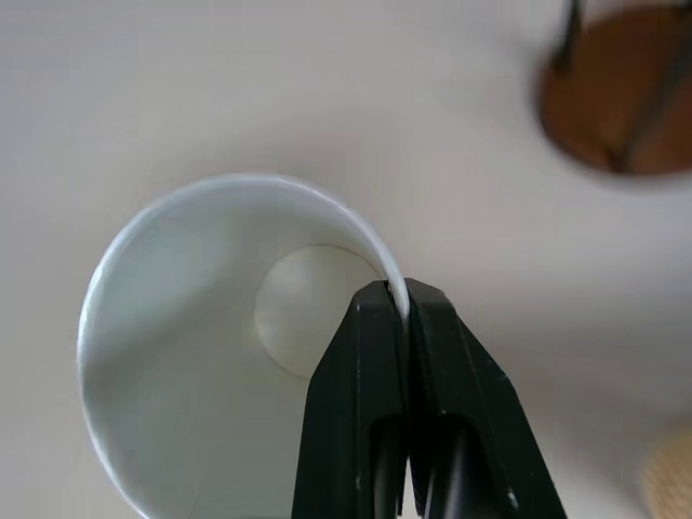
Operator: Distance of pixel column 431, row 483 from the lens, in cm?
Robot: approximately 6.4 centimetres
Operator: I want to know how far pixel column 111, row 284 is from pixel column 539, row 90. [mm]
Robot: approximately 232 millimetres
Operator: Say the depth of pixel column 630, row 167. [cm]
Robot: approximately 20.9 centimetres
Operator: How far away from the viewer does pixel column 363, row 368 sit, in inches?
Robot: approximately 2.6 inches
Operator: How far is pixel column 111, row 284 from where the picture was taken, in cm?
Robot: approximately 8.8 centimetres
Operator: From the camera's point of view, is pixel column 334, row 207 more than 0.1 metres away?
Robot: no
